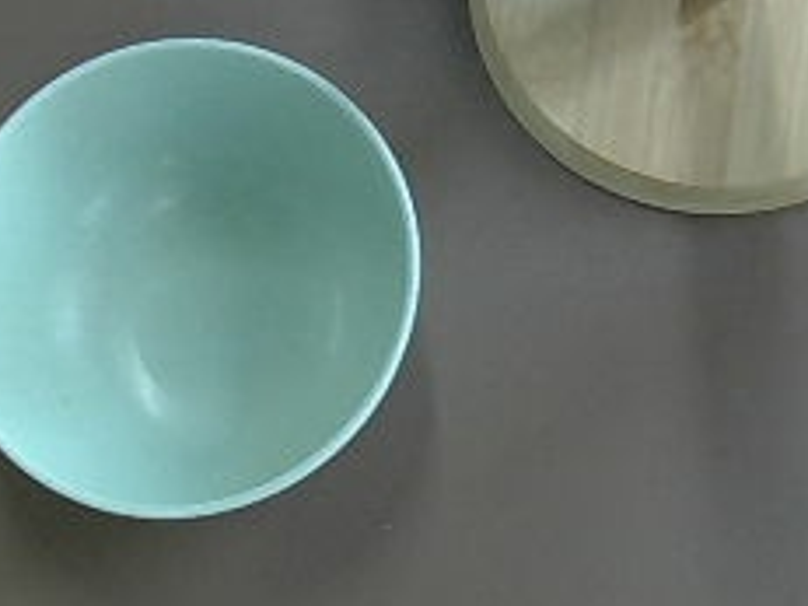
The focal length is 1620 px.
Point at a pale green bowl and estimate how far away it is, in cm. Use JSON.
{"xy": [183, 243], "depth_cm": 48.5}
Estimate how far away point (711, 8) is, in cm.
47.2
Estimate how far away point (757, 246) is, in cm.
47.0
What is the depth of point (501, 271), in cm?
48.1
